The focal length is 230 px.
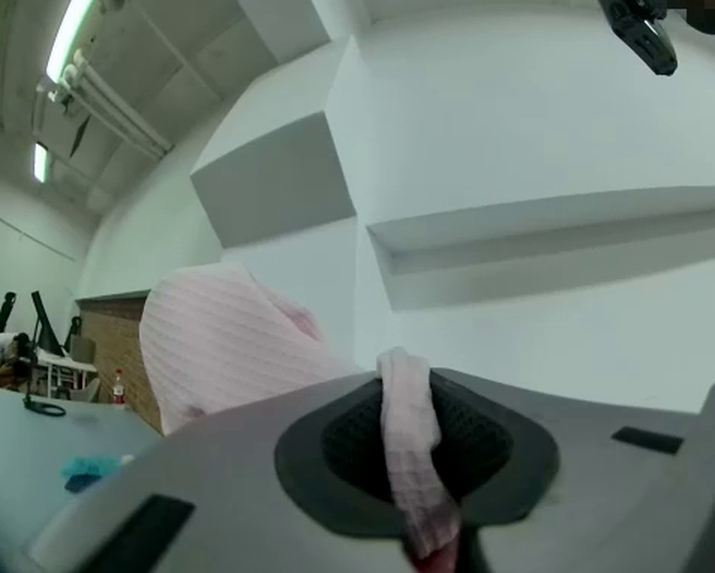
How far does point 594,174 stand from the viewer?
24.8 centimetres

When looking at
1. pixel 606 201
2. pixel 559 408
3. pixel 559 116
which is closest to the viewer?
pixel 559 408

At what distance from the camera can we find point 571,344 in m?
0.340

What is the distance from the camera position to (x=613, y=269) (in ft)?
1.039

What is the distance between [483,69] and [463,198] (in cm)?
51.4

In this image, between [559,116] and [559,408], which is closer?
[559,408]

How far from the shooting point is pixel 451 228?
42.3cm

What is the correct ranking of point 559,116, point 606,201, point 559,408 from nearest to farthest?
point 559,408 → point 606,201 → point 559,116

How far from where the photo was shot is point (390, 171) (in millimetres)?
440

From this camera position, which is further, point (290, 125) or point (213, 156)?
point (213, 156)

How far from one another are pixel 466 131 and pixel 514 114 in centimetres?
13.2

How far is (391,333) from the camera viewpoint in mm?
502

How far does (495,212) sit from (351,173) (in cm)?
28.4

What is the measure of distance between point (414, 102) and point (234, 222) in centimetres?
55.6

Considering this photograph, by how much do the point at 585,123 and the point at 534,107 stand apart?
13.0 centimetres

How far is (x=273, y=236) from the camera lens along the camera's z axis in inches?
19.44

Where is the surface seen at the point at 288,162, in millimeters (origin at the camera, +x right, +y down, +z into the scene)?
(-137, -227, 389)

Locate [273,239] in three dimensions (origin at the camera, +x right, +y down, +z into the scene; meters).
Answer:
(-0.188, -0.101, 0.494)

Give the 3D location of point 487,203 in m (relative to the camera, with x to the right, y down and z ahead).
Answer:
(0.226, -0.145, 0.335)

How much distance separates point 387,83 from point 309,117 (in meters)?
0.458

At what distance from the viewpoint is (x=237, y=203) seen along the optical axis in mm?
475

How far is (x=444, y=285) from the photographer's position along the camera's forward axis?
1.615ft

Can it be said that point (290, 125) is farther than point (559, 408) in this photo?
Yes
